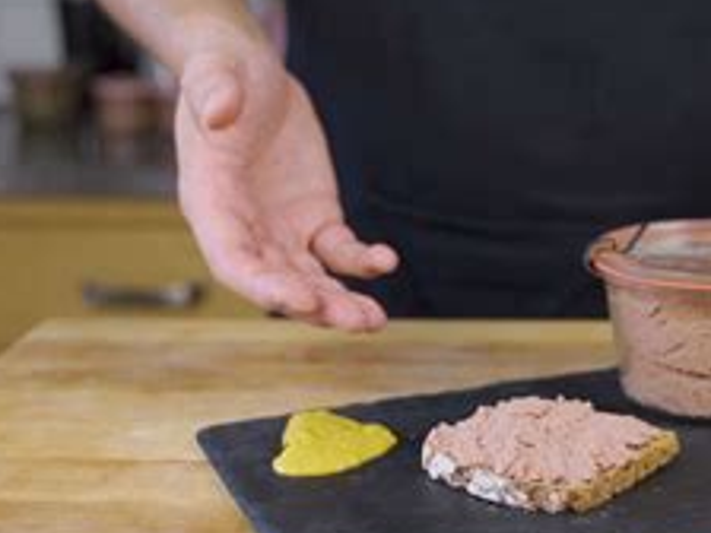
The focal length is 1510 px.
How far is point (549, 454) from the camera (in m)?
0.69
